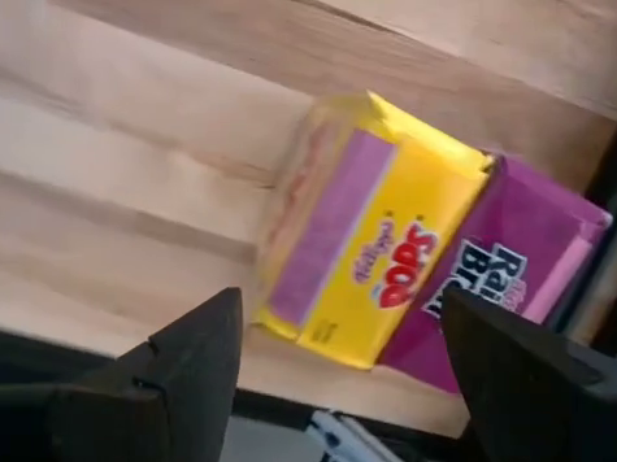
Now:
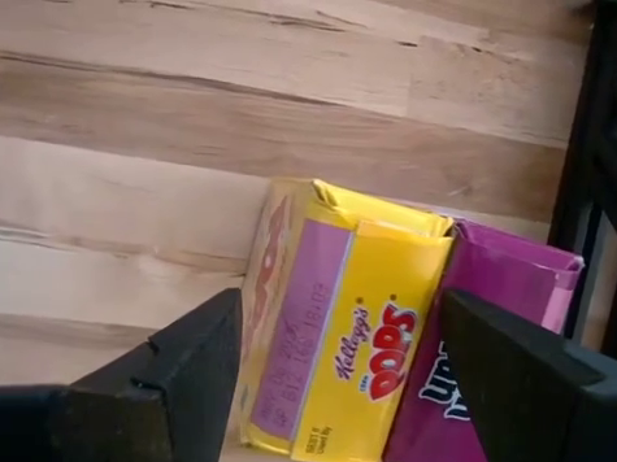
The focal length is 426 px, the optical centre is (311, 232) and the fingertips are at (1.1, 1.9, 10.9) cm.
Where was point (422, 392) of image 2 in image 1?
[426, 306]
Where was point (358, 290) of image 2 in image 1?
[389, 203]
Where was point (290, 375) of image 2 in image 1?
[309, 269]
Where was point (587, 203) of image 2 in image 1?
out of view
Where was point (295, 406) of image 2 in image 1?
[309, 297]
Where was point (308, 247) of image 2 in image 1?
[351, 154]
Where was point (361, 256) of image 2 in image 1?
[399, 172]
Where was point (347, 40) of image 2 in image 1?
out of view
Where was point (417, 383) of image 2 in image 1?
[424, 298]
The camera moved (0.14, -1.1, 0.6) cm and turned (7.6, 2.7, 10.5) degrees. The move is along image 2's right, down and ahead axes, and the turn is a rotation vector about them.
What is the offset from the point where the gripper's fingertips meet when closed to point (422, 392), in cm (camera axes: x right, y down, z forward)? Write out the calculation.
Same point in image 1: (426, 306)
Lens distortion: small
Corrected for the turn = (426, 306) rotated by (-7.6, -2.7, -10.5) degrees = (425, 343)
Parallax in y = 343 − 392 = -49 px
Pixels from centre = 343 − 232 = 111 px
Depth = (focal length × move down − pixels from centre × move ahead) / parallax = (426 × (-1.1) − 111 × 0.6) / (-49) = (-468.6 − 66.6) / (-49) = -535.2 / (-49) = 10.9 cm
Right of the camera = (x − centre x) × depth / focal length = (422 − 311) × 10.9 / 426 = 2.8 cm
Down from the camera = (y − centre y) × depth / focal length = (392 − 232) × 10.9 / 426 = 4.1 cm
From the fingertips = (right, down, depth) − fingertips = (2.8, 4.1, 10.9) − (1.1, 1.9, 10.9) = (1.7, 2.2, 0.0) cm
Is that point where the fingertips would close? no
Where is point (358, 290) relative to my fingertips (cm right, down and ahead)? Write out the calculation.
Same point in image 1: (389, 203)
Lens distortion: small
Corrected for the turn = (389, 203) rotated by (-7.6, -2.7, -10.5) degrees = (367, 248)
Parallax in y = 248 − 290 = -42 px
Pixels from centre = 248 − 232 = 16 px
Depth = (focal length × move down − pixels from centre × move ahead) / parallax = (426 × (-1.1) − 16 × 0.6) / (-42) = (-468.6 − 9.6) / (-42) = -478.2 / (-42) = 11.4 cm
Right of the camera = (x − centre x) × depth / focal length = (358 − 311) × 11.4 / 426 = 1.3 cm
Down from the camera = (y − centre y) × depth / focal length = (290 − 232) × 11.4 / 426 = 1.6 cm
From the fingertips = (right, down, depth) − fingertips = (1.3, 1.6, 11.4) − (1.1, 1.9, 10.9) = (0.2, -0.3, 0.5) cm
Is that point where the fingertips would close? maybe
